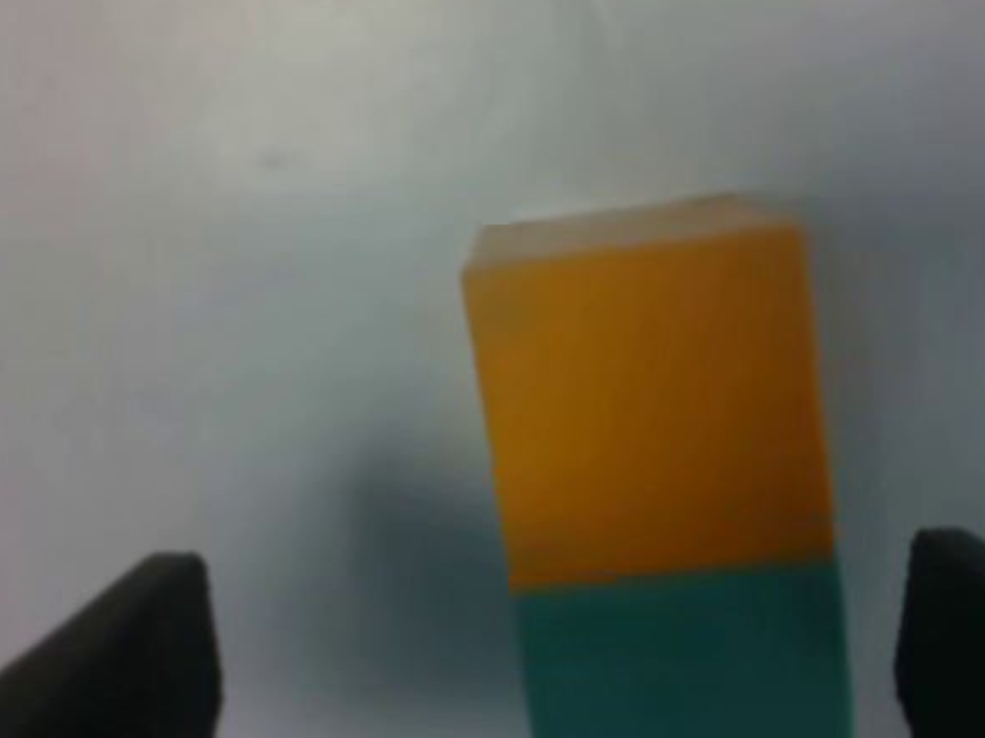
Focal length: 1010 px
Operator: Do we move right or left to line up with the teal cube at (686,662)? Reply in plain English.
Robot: The lateral correction needed for the teal cube at (686,662) is to the right.
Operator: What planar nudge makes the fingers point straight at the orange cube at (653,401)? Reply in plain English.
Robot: To aim the arm at the orange cube at (653,401), jog it 1.1 centimeters right and 2.6 centimeters up.
